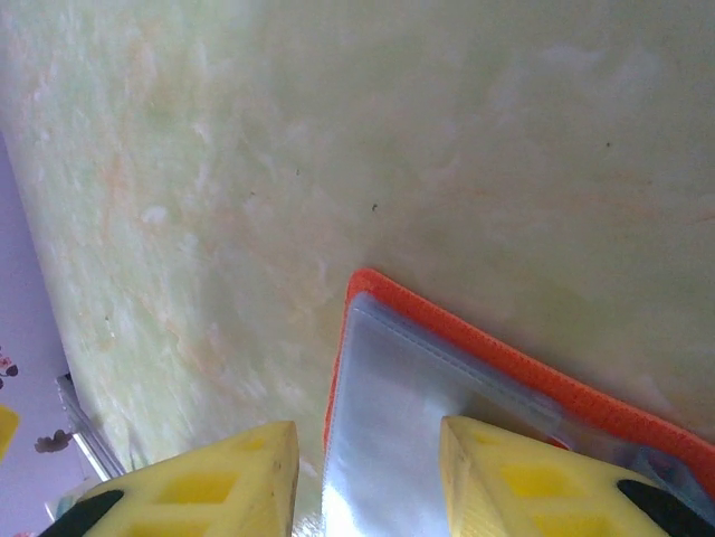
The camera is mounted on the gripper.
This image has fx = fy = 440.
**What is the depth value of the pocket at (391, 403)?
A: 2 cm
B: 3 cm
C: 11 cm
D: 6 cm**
C

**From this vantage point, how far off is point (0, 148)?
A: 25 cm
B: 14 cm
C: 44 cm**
C

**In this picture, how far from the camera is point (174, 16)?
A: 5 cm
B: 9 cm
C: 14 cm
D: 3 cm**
C

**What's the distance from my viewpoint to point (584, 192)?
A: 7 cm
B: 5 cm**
A

